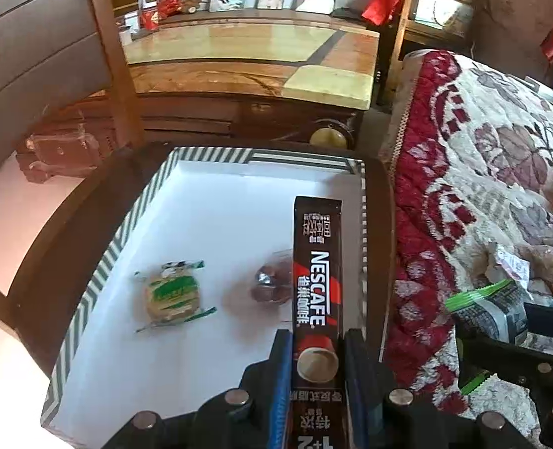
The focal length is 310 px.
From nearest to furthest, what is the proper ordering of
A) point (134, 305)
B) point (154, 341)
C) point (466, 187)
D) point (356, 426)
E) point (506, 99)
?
point (356, 426)
point (154, 341)
point (134, 305)
point (466, 187)
point (506, 99)

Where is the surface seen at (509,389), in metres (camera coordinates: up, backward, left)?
(-0.144, -0.184, -0.207)

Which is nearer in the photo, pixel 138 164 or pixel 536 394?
pixel 536 394

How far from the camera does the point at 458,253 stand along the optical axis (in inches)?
11.63

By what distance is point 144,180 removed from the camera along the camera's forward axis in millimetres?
382

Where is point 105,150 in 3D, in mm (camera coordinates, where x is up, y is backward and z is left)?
(242, -835, 542)

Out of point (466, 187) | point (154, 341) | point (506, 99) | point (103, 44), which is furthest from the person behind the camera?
point (506, 99)

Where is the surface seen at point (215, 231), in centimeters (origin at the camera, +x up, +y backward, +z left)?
(-0.7, -30.2, 6.1)

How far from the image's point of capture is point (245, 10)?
5.372 ft

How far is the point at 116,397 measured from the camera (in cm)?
18.6

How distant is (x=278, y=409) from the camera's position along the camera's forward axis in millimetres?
73

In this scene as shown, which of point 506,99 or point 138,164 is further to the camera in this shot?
point 506,99

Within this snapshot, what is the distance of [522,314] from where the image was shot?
5.00 inches

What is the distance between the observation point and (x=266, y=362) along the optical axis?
0.09 meters

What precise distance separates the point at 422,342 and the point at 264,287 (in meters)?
0.15

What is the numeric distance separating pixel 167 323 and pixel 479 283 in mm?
302

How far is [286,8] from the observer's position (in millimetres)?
1652

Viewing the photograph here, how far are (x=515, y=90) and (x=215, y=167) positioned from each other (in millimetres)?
650

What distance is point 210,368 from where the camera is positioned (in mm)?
207

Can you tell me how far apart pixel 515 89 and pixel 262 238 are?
659mm

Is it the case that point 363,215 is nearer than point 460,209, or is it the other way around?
point 363,215

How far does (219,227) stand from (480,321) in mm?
248

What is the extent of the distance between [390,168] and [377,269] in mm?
224
